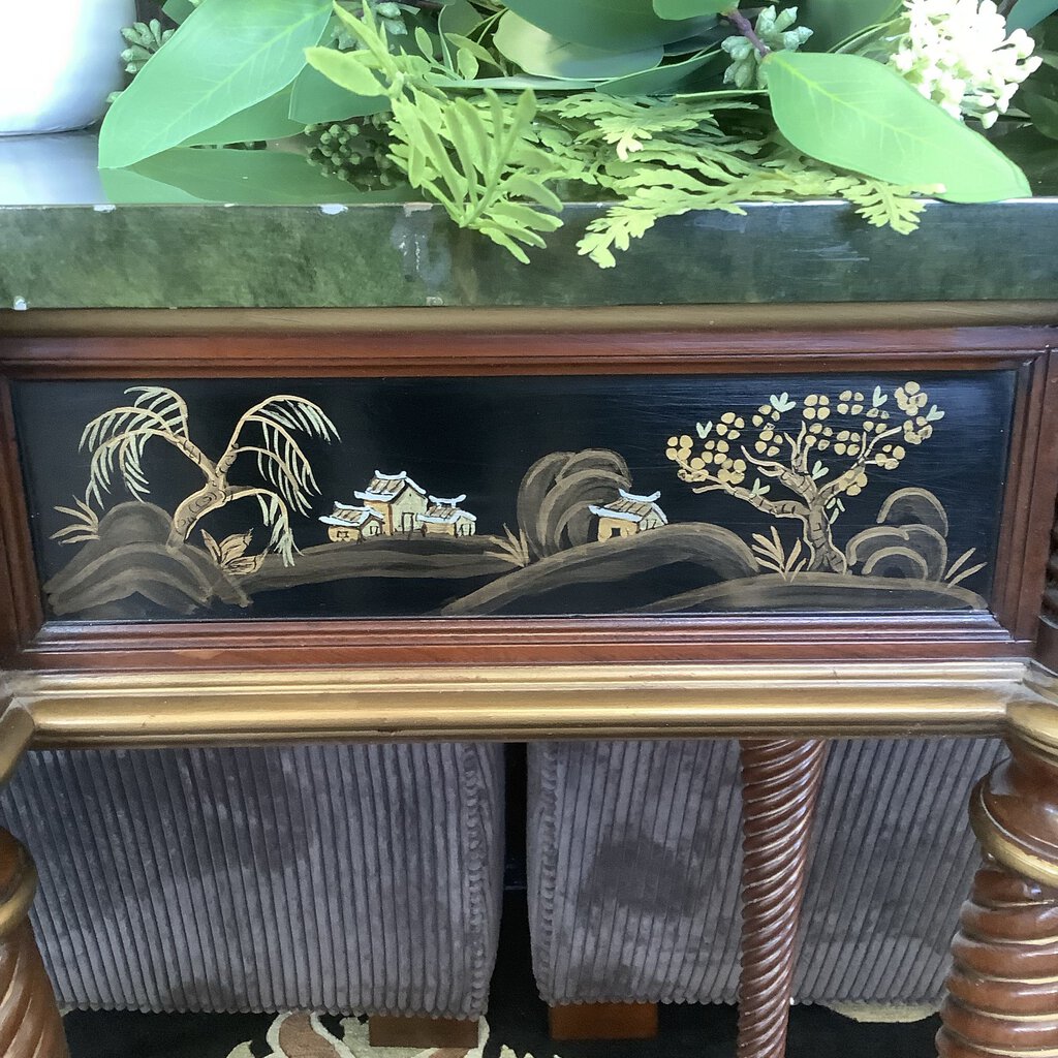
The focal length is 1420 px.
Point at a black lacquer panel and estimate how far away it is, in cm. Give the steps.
Position in the image: (519, 497)
Opposite edges: (30, 497), (1000, 490)
Apparent size = sqrt((1000 - 30)**2 + (497 - 490)**2) = 970 px
True size ~ 34.6 cm
Depth = focal length * true size / apparent size = 1420 * 34.6 / 970 = 50.7 cm
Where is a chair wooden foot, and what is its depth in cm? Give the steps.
Position in the image: (422, 1032)
Opposite edges: (367, 1029), (477, 1034)
Apparent size = sqrt((477 - 367)**2 + (1034 - 1029)**2) = 110 px
True size ~ 7.2 cm
Depth = focal length * true size / apparent size = 1420 * 7.2 / 110 = 92.9 cm
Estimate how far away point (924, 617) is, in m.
0.528
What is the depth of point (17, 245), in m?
0.457
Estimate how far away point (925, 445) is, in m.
0.501
